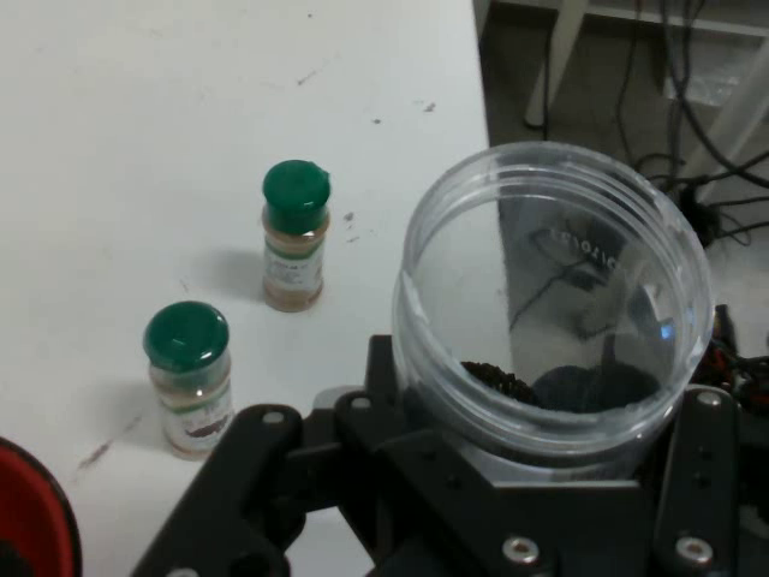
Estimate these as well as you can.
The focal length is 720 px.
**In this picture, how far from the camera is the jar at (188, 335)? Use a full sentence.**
The jar at (188, 335) has a depth from the camera of 326 millimeters.

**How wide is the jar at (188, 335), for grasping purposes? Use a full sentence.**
The width across the jar at (188, 335) works out to 35 millimeters.

